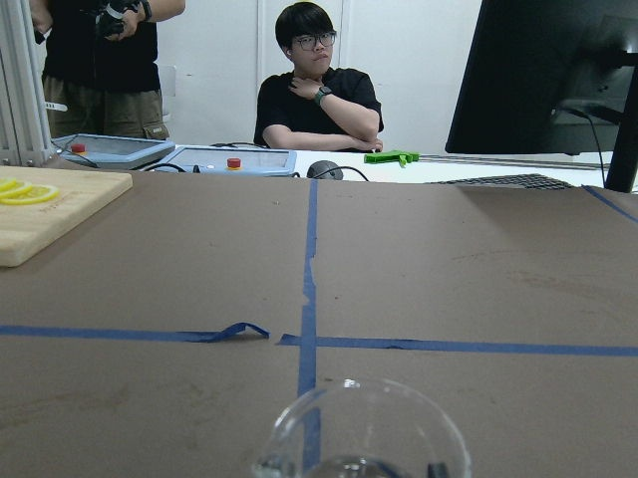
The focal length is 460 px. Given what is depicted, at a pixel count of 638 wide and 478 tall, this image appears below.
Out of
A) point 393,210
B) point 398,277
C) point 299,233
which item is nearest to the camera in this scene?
point 398,277

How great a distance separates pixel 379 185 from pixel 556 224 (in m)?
0.23

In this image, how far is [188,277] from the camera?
37.4 cm

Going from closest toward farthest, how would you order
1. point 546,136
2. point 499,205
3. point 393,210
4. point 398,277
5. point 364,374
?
point 364,374 < point 398,277 < point 393,210 < point 499,205 < point 546,136

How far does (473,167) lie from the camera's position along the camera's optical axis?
122.3cm

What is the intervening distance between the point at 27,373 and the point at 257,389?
130 millimetres

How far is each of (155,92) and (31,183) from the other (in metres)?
1.23

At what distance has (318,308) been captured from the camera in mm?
340

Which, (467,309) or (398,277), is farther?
(398,277)

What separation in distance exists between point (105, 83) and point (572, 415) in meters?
1.62

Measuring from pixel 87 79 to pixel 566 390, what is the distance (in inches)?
64.03

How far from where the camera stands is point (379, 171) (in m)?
1.15

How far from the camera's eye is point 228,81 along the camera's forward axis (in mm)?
2419

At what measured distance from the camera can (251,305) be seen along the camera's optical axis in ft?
1.11

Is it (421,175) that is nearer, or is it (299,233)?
(299,233)

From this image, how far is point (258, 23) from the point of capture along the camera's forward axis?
7.590 ft

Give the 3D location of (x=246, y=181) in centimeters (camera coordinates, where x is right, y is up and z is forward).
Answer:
(-10.2, 7.7, 63.9)

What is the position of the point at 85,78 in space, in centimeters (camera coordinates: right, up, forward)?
(-75.7, 51.4, 148.3)

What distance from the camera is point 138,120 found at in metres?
1.59

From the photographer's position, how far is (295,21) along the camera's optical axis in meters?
1.56

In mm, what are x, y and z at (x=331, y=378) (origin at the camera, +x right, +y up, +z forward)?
(7, -82, 268)

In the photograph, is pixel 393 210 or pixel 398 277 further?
pixel 393 210

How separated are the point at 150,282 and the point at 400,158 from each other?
3.185 feet
